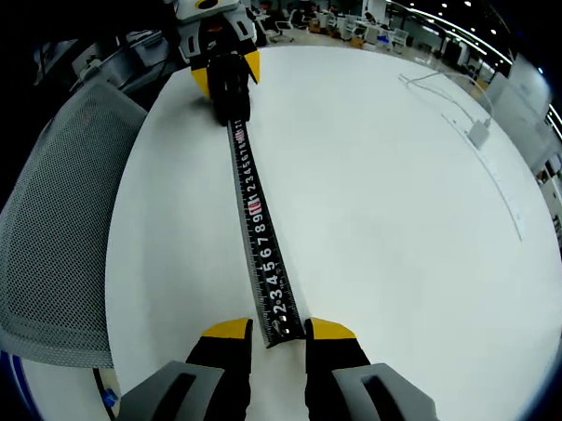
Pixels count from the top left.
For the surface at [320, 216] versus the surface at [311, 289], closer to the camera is the surface at [311, 289].
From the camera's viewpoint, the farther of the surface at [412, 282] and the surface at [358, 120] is the surface at [358, 120].
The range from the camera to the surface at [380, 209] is 6.4 inches.
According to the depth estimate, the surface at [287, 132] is 8.5 inches from the camera.
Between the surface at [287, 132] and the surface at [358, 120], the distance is 4.0 inches.
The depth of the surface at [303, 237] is 6.0 inches.
